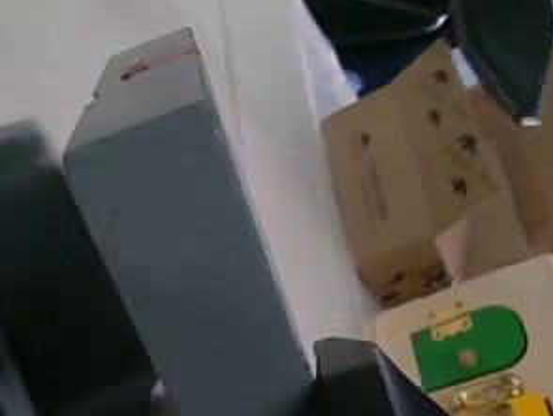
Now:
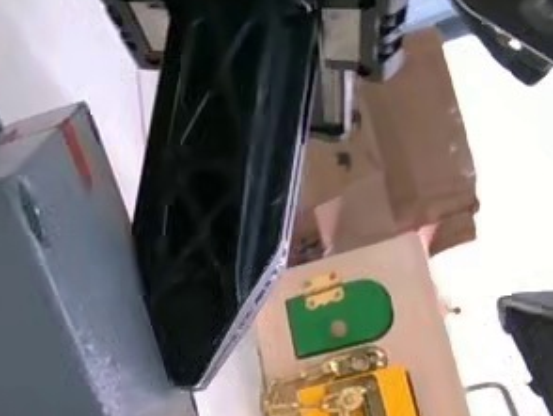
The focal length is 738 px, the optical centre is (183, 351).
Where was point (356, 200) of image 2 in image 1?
[483, 227]
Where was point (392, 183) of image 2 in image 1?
[522, 209]
